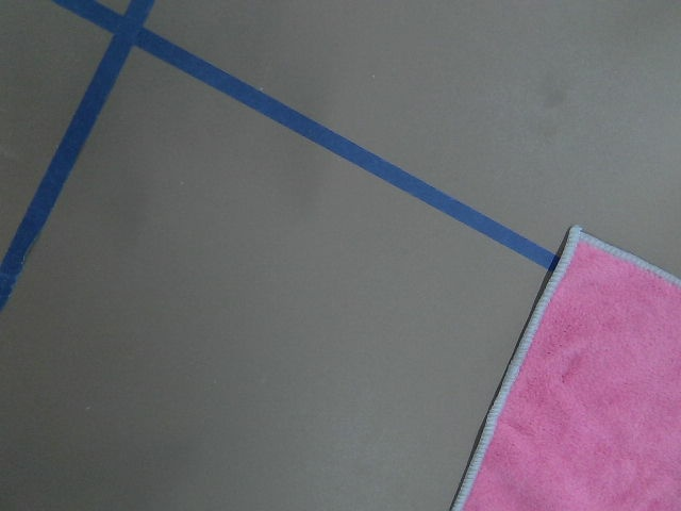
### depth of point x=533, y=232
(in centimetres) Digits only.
30.6

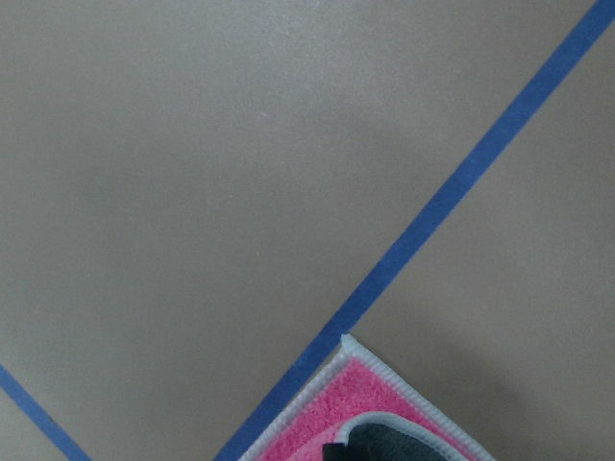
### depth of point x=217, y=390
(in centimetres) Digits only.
22.0

